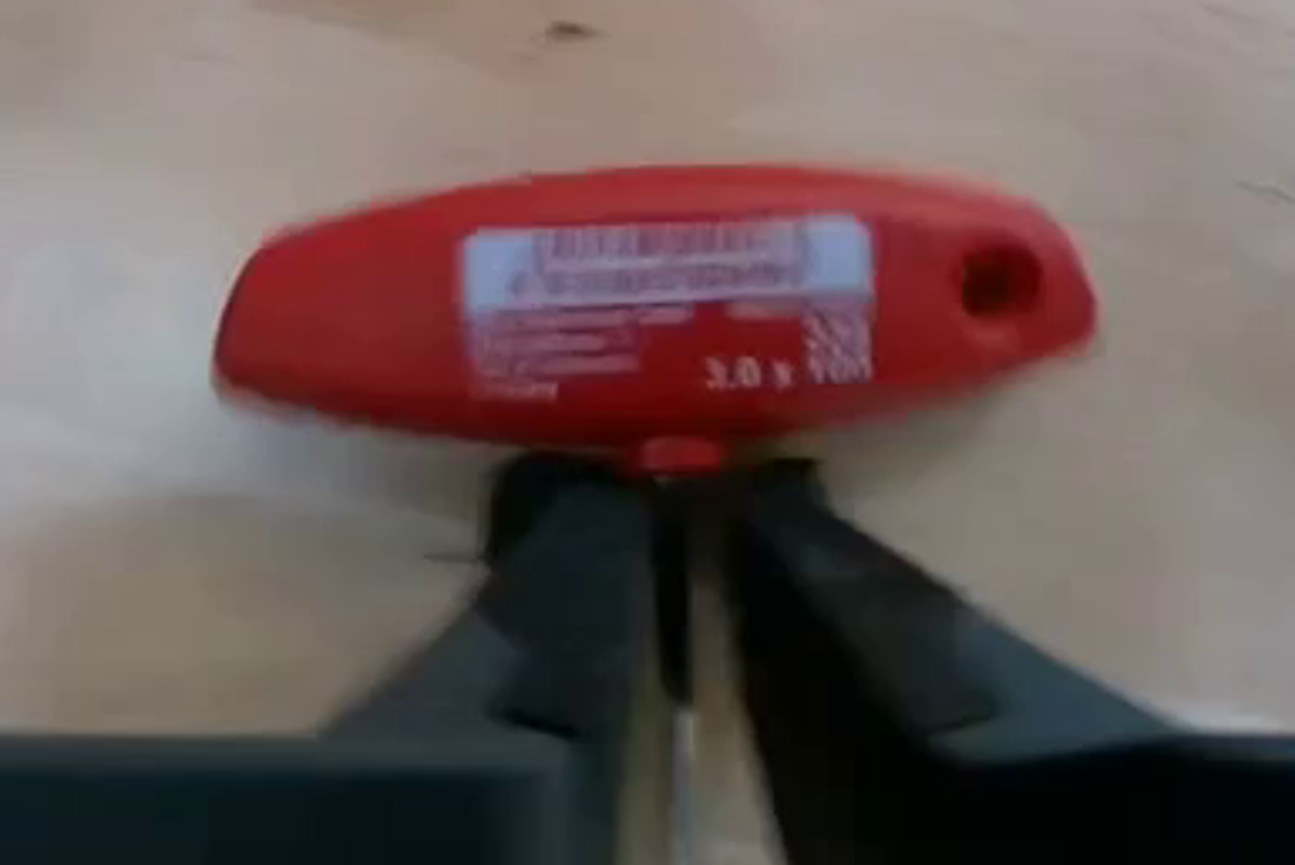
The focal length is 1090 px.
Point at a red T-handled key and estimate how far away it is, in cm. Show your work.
Position in the image: (677, 311)
Edges: (223, 318), (1091, 318)
Span in pixels = 1091 - 223 = 868 px
Real span ≈ 7.0 cm
Depth = focal length · real span / span in pixels = 1090 · 7.0 / 868 = 8.8 cm
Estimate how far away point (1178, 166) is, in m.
0.10
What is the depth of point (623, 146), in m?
0.09
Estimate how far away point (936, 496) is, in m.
0.10
